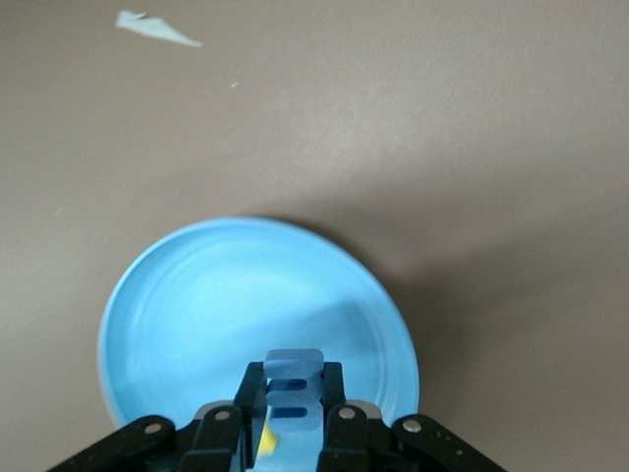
The blue plate at (177, 325) lies at roughly 249mm from the camera.
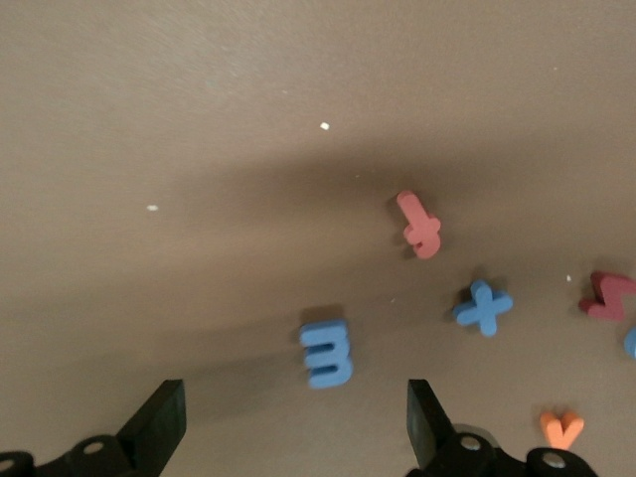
The surface at (468, 345) lies at roughly 217mm from the camera.
